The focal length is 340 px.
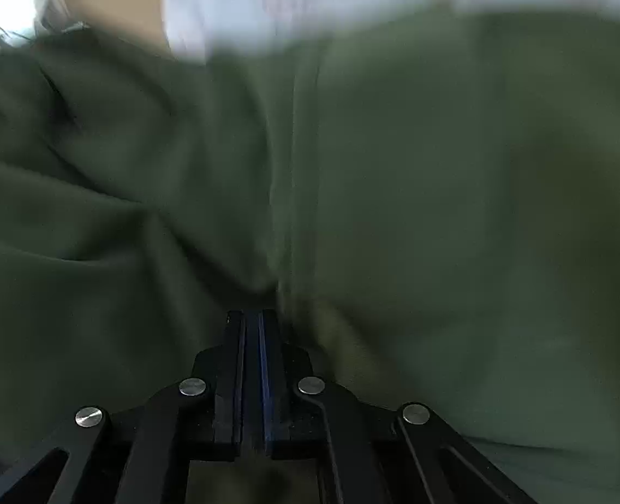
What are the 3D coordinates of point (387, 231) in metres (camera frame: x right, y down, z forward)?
(0.029, -0.007, 0.123)

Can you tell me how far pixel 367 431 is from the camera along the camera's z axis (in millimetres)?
68

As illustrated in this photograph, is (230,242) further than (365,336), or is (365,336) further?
(230,242)

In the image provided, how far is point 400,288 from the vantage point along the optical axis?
0.394 feet

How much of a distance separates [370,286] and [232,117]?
0.117 meters

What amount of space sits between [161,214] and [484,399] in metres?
0.167

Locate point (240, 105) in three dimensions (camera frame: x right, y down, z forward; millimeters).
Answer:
(-37, -82, 172)

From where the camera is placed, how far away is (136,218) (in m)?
0.152

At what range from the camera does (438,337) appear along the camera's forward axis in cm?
11.3

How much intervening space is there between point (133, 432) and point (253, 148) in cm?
14.2

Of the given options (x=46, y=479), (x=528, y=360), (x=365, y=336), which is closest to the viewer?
(x=46, y=479)

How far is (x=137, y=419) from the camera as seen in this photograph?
0.067m

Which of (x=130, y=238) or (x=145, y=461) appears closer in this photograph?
(x=145, y=461)

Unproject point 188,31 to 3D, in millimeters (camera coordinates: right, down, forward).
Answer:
(-94, -182, 221)

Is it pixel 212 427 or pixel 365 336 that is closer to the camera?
pixel 212 427

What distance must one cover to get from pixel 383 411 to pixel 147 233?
0.440 feet

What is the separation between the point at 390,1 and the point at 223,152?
12.7 centimetres

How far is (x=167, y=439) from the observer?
0.192 ft

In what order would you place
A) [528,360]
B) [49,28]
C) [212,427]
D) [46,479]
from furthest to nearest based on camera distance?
1. [49,28]
2. [528,360]
3. [212,427]
4. [46,479]

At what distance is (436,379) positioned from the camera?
112 millimetres

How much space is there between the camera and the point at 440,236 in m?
0.112

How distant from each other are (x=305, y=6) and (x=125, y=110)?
0.431ft

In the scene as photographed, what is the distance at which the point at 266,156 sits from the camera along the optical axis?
16.4cm
